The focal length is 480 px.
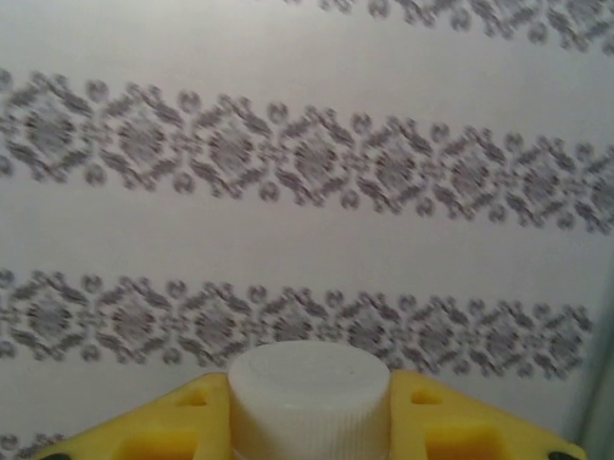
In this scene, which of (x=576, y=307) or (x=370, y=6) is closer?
(x=370, y=6)

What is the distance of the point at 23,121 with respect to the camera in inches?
11.95

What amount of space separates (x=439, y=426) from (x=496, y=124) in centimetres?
32.6

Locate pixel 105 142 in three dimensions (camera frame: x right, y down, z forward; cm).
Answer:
(-13.5, -5.8, 31.5)

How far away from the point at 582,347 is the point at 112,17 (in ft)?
1.483

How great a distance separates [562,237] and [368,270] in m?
0.162

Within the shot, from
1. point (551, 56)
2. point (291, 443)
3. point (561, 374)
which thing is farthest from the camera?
point (561, 374)

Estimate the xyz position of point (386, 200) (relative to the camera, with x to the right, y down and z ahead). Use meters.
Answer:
(0.059, -0.022, 0.358)

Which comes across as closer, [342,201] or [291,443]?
[291,443]

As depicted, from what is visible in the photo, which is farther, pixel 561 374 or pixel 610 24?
pixel 561 374

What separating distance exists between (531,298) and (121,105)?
0.351 m

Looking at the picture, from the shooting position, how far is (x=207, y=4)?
0.303m

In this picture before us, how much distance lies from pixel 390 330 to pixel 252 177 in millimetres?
167

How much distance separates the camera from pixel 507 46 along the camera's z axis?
0.340m

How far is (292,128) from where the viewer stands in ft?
1.092

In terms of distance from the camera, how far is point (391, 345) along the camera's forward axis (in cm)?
39.3

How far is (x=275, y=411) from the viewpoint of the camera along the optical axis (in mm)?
78

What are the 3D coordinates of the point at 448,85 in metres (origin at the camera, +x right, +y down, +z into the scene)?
(0.101, -0.103, 0.342)

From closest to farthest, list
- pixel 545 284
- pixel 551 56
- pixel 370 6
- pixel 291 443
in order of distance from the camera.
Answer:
pixel 291 443 → pixel 370 6 → pixel 551 56 → pixel 545 284

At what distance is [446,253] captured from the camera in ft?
1.239

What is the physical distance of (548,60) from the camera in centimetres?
34.7

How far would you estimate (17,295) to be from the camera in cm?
33.3

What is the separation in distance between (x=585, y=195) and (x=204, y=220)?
29.8cm
